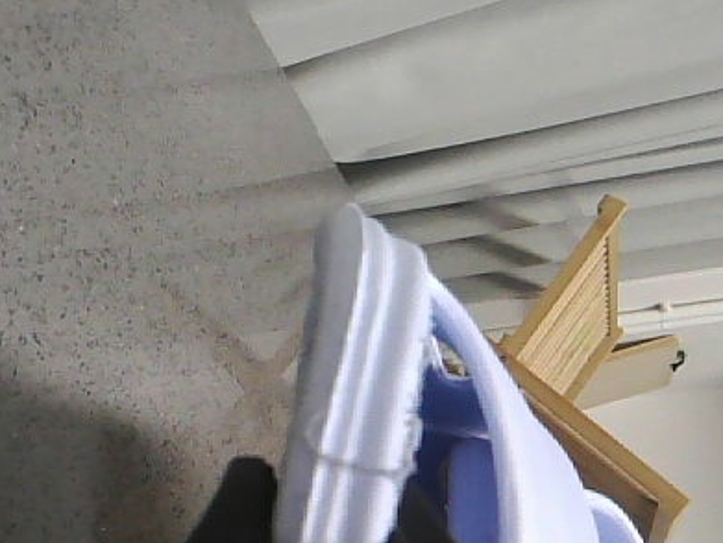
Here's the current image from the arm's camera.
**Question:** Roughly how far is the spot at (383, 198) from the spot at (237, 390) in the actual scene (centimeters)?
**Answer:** ~51.1 cm.

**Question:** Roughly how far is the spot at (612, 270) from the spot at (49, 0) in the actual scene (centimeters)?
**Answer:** ~84.9 cm.

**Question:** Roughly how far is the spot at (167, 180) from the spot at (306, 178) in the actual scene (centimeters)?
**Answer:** ~30.3 cm.

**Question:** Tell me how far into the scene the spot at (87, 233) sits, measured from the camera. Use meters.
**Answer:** ~0.397 m.

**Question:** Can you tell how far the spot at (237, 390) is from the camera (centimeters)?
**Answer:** ~55.3 cm.

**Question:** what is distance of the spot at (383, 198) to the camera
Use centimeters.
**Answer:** ~102.9 cm.

